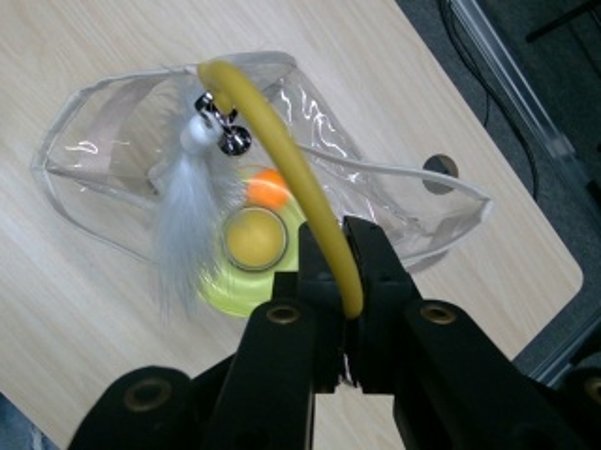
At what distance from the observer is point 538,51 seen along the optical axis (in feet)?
4.060

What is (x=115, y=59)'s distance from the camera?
423 mm

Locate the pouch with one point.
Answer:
(92, 120)

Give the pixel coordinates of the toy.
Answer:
(250, 246)

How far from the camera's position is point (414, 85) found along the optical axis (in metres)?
0.485

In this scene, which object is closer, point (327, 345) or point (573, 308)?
point (327, 345)

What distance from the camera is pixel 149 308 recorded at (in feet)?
1.420

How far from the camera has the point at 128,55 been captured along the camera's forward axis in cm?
42.5

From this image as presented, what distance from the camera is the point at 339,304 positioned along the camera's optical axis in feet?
0.274

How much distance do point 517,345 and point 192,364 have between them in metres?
0.407

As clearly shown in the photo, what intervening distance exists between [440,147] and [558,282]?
0.806 feet

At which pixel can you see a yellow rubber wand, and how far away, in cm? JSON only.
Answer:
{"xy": [280, 149], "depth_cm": 6.7}

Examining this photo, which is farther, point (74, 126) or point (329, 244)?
point (74, 126)

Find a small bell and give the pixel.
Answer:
(228, 135)

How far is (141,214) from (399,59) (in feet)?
1.124

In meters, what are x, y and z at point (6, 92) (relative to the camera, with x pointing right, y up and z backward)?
(-0.294, 0.133, -0.406)

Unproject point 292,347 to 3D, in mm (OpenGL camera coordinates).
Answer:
(-1, -20, -66)

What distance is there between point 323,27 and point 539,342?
1.242m

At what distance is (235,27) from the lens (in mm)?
444

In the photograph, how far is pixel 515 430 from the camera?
0.048 m
